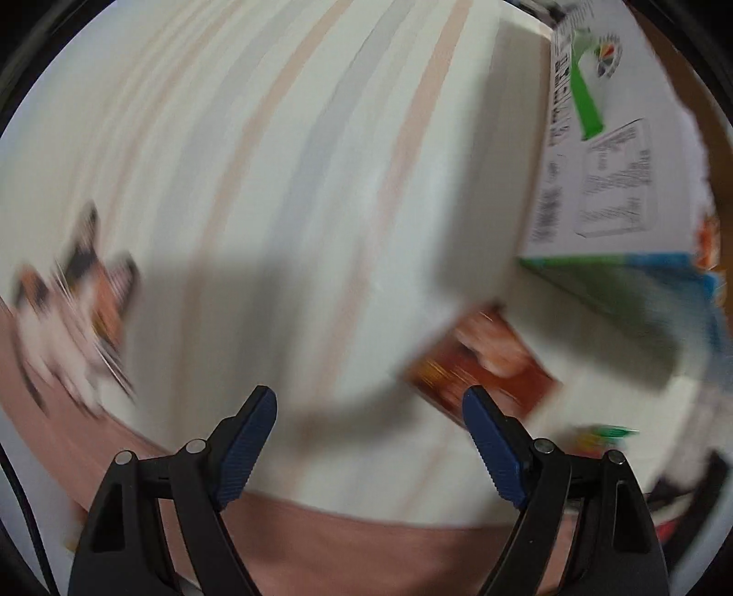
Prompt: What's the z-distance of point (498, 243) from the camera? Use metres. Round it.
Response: 0.14 metres.

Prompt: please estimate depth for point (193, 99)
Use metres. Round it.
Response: 0.11 metres.

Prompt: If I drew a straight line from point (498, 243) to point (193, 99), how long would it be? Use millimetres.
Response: 205 millimetres.

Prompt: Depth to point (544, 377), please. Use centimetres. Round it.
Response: 15 centimetres.

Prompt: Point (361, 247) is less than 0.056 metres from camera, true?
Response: Nope.

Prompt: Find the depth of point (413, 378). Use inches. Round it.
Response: 6 inches.

